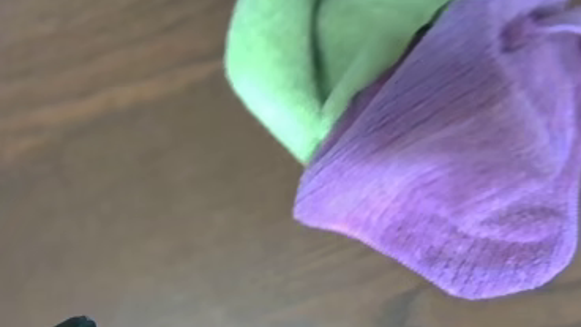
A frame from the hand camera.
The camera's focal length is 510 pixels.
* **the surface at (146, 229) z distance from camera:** 34.5cm.
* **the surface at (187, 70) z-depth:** 36.6cm.
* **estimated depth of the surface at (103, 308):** 33.7cm.
